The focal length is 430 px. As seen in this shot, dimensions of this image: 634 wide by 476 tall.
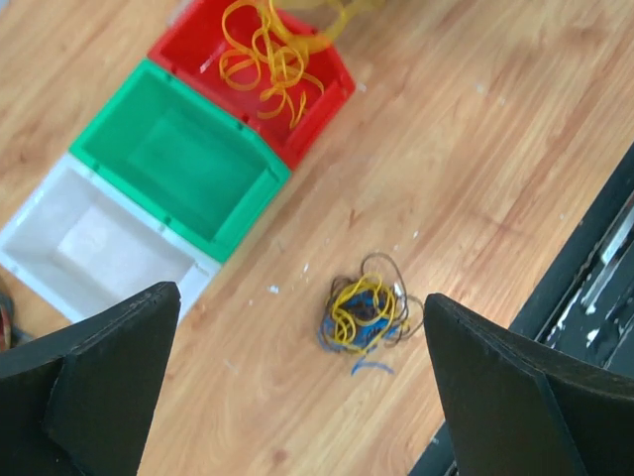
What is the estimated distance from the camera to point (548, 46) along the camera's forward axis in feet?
1.685

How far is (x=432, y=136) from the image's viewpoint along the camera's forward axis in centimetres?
49.4

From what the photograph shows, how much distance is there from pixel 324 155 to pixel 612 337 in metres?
0.367

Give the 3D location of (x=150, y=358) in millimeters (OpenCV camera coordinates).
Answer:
(-48, 35, 121)

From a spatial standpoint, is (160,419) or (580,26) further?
(580,26)

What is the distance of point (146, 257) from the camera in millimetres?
465

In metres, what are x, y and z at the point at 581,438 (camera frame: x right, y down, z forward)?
(0.040, 0.031, 0.066)

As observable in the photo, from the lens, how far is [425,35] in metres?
0.514

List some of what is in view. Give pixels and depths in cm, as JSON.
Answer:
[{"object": "white bin", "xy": [102, 248], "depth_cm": 46.5}, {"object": "green bin", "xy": [181, 159], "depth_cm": 48.3}, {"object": "red bin", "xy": [319, 113], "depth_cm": 45.3}]

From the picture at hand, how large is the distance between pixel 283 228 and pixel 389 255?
0.394ft

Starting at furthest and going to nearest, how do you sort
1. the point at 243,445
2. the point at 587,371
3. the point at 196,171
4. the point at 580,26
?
the point at 580,26 → the point at 196,171 → the point at 243,445 → the point at 587,371

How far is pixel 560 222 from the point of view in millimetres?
481

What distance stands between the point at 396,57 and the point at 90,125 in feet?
1.135

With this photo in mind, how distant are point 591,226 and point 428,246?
0.185 meters

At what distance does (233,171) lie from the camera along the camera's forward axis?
482mm

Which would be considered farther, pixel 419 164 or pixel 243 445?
pixel 419 164

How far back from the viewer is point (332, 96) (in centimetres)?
45.5

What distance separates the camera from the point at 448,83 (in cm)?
50.4
